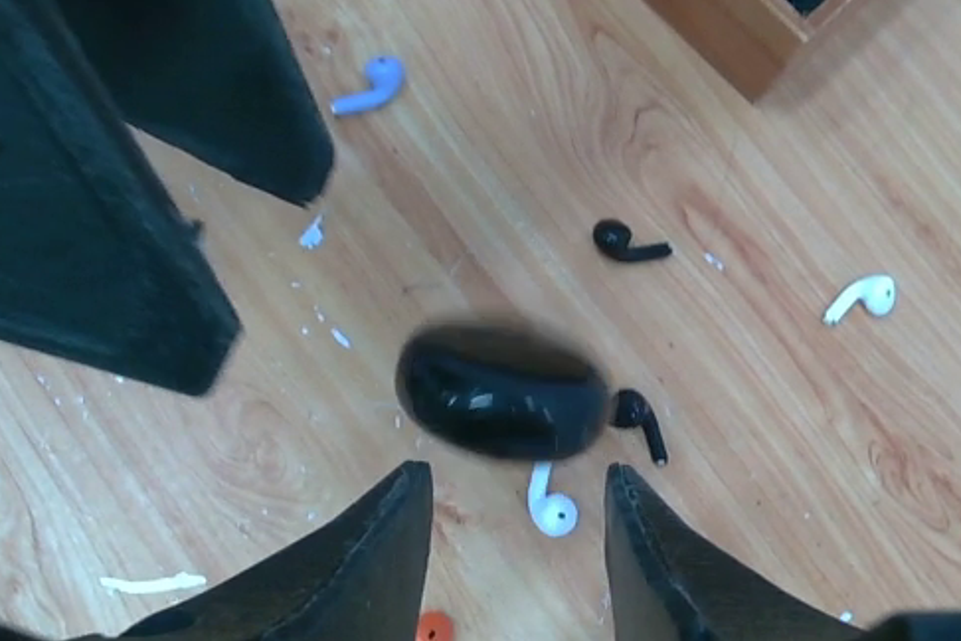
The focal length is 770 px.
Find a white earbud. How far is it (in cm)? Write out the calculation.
Position in the image: (552, 511)
Endpoints: (532, 475), (566, 533)
Span in the image = √((566 − 532)² + (533 − 475)²) = 67 px
True span ≈ 2.5 cm
Depth = focal length × true span ÷ span in the image = 770 × 2.5 ÷ 67 = 28.7 cm
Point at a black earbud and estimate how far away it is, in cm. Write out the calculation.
Position in the image: (610, 234)
Endpoints: (593, 229), (654, 258)
Span in the image = √((654 − 593)² + (258 − 229)²) = 68 px
True span ≈ 2.7 cm
Depth = focal length × true span ÷ span in the image = 770 × 2.7 ÷ 68 = 30.6 cm
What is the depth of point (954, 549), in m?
0.311
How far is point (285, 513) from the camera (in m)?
0.275
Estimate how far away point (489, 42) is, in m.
0.319
